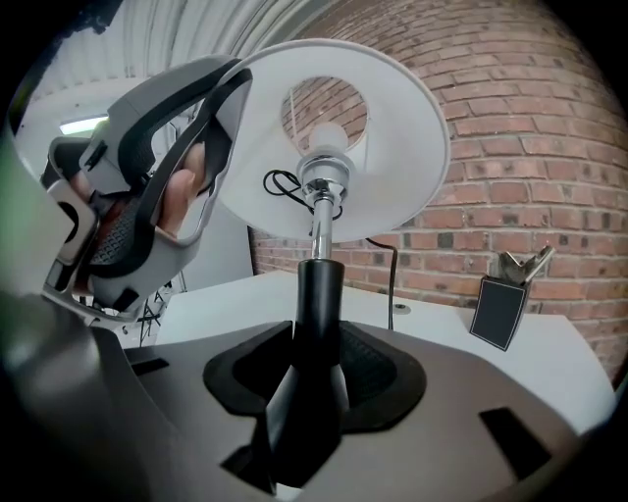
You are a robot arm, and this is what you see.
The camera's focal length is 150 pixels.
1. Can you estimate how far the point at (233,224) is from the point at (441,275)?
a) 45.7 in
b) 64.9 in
a)
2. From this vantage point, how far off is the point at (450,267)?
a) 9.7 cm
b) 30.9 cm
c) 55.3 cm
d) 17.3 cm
b)
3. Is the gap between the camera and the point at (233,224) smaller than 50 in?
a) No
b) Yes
b)
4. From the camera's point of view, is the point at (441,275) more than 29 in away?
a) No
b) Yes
a)
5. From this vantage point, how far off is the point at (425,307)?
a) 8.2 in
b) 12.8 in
b)
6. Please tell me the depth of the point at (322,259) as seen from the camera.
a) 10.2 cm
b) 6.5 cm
a)
